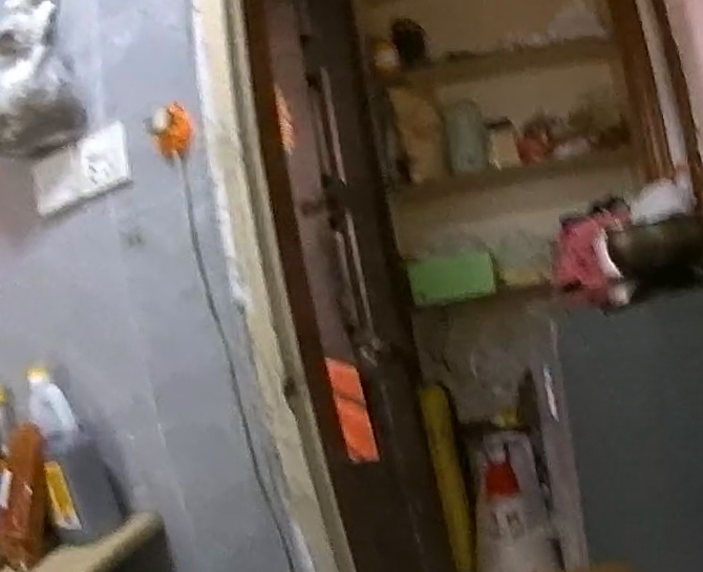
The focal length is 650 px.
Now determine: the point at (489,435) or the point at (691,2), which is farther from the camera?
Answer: the point at (489,435)
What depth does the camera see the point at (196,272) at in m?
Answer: around 0.84 meters
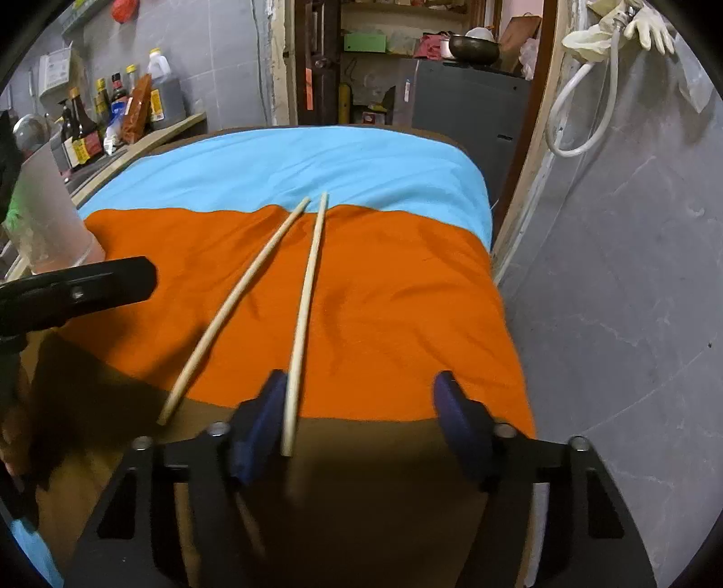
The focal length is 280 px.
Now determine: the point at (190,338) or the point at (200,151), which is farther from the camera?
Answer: the point at (200,151)
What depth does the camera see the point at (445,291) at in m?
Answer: around 0.16 meters
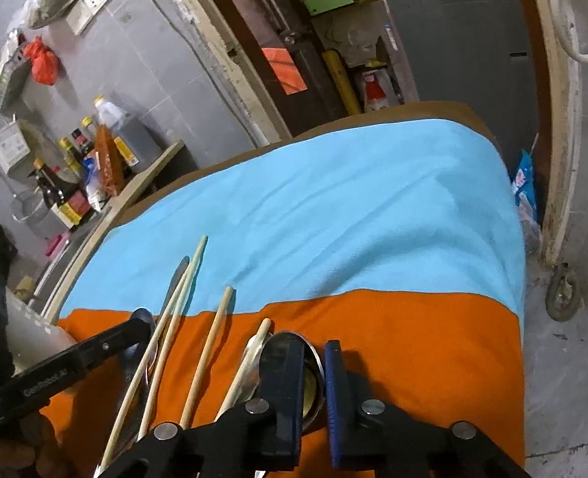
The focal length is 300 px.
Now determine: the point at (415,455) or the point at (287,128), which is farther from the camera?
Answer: the point at (287,128)
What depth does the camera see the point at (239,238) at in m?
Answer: around 0.21 meters
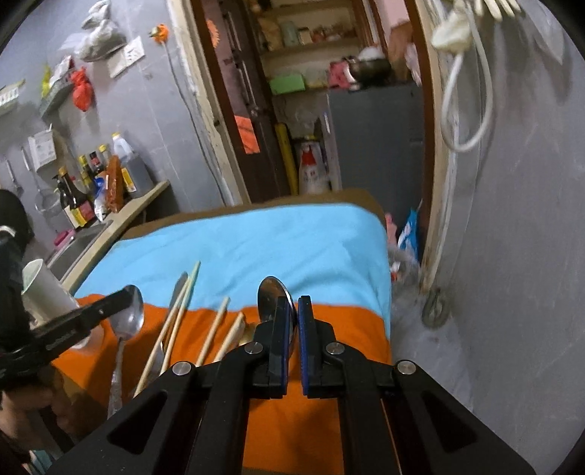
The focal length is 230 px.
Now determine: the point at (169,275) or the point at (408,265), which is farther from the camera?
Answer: the point at (408,265)
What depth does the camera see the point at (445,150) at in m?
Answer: around 0.57 meters
